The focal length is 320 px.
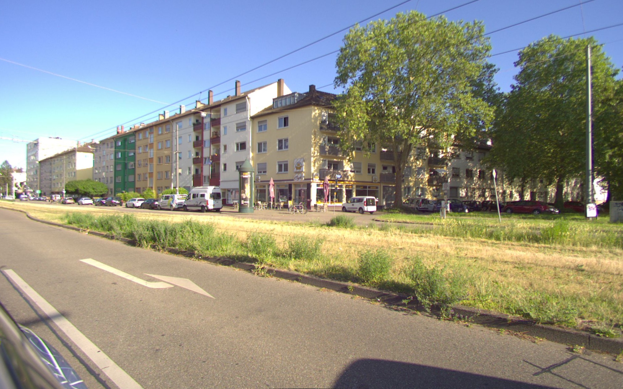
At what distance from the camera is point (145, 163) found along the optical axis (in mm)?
67612

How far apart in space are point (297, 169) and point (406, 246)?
30898 mm

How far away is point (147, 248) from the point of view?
8985mm

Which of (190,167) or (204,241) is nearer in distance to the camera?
(204,241)

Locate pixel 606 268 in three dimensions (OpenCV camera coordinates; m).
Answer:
(5.66, 1.38, 6.12)

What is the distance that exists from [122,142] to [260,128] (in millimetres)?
46205

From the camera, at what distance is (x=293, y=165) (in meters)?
40.3

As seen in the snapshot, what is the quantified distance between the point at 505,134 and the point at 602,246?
2848cm

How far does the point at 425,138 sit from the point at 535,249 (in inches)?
1444

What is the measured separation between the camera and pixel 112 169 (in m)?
79.5

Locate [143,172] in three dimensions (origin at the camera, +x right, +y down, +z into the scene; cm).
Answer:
(-3415, -427, 6768)

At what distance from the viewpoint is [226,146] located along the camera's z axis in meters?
48.6

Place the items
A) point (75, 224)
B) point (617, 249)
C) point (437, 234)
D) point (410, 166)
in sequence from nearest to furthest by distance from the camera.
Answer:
point (617, 249)
point (437, 234)
point (75, 224)
point (410, 166)

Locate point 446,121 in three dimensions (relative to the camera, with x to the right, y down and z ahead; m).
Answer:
(15.70, -7.84, 36.25)

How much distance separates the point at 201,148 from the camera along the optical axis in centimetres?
5319

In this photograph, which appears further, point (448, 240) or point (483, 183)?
point (483, 183)

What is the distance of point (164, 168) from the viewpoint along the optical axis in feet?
201

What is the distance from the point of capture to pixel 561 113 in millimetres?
30128

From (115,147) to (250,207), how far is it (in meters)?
62.4

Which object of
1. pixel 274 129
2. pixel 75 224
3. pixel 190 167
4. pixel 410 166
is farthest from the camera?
pixel 190 167

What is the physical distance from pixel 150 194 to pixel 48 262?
57610mm

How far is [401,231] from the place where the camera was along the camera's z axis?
1270 cm

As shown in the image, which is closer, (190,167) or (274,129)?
(274,129)
